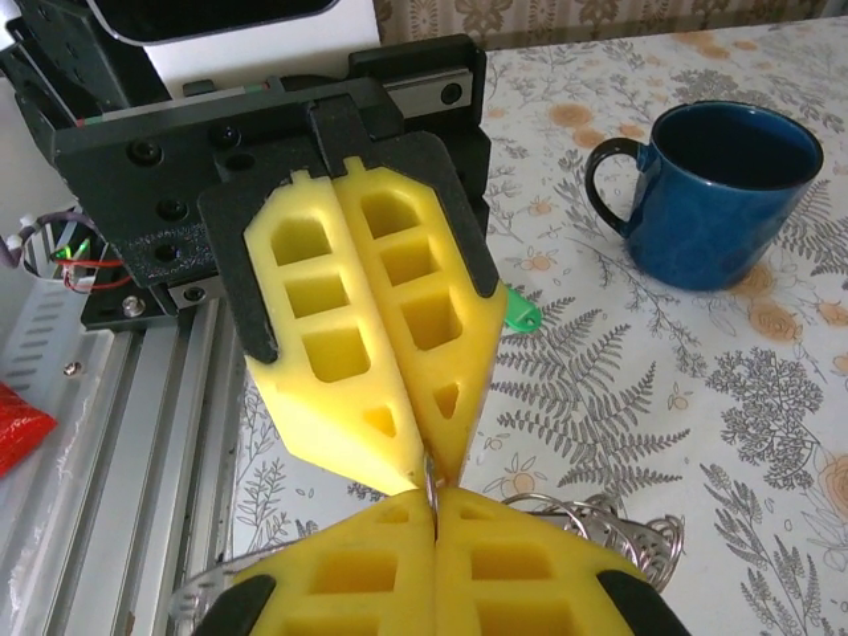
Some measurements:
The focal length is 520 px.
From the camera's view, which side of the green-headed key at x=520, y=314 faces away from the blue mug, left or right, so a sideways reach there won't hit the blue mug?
Left.
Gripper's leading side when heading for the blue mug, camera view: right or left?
Right.
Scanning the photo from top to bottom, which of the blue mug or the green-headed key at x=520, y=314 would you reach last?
The green-headed key.
